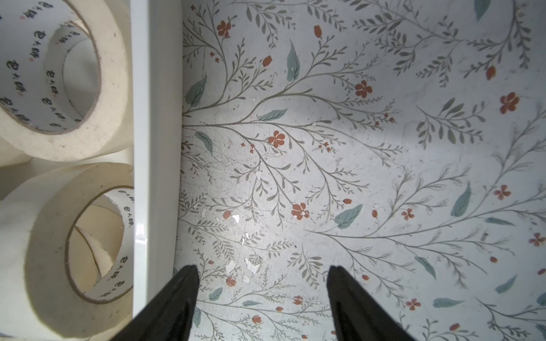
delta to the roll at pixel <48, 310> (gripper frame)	119 mm left, 24 mm down, 3 mm back
